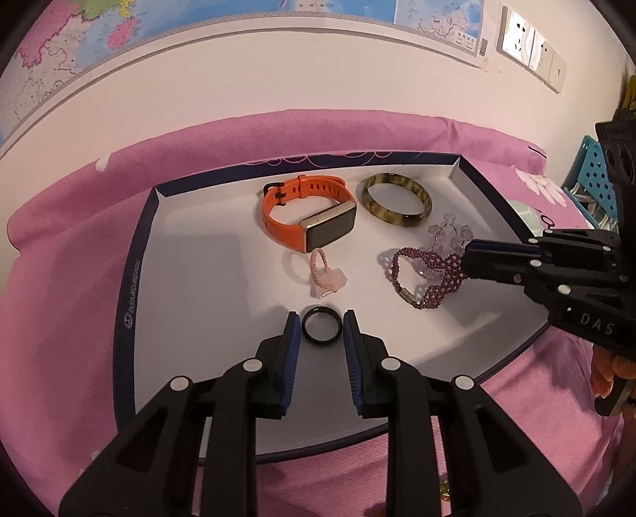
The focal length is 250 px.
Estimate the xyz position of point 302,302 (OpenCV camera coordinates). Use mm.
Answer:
(-10, 26, 140)

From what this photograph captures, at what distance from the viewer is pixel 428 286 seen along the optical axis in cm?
15.1

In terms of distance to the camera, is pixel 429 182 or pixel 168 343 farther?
pixel 429 182

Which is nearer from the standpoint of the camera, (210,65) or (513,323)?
(513,323)

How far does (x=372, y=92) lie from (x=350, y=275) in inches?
8.56

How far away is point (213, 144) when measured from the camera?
0.211m

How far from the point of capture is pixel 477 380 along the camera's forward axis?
90 mm

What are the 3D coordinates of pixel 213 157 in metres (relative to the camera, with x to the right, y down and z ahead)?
(-0.109, -0.101, 0.218)

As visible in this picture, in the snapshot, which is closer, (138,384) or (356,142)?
(138,384)

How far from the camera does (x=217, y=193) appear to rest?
0.180m

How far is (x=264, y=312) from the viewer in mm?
134

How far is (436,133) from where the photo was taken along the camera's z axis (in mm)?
264

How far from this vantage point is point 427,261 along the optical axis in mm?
156

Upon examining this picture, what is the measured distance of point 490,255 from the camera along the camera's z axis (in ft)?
0.384

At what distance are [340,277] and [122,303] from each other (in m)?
0.131

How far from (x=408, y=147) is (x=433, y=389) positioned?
27.6cm

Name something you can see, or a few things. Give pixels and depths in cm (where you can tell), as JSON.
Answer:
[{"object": "pink cloth", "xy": [64, 298]}, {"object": "white tray", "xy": [191, 278], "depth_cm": 14.3}]

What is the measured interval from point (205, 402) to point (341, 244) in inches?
5.11
